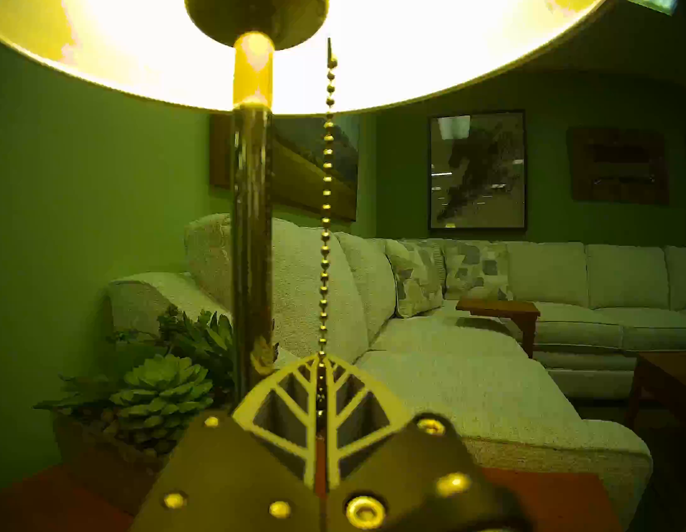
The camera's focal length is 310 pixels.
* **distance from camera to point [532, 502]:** 27 cm
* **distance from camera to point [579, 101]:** 220 cm
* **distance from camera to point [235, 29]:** 9 cm
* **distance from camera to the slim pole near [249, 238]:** 9 cm
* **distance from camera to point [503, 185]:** 245 cm
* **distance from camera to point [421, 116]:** 266 cm
